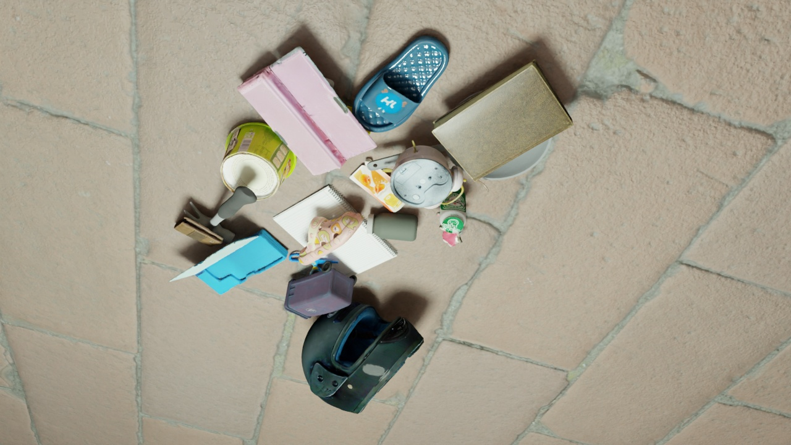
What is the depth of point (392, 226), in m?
1.21
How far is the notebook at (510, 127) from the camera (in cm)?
102.8
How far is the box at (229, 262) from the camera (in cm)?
135.3
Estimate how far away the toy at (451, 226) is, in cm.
124.0
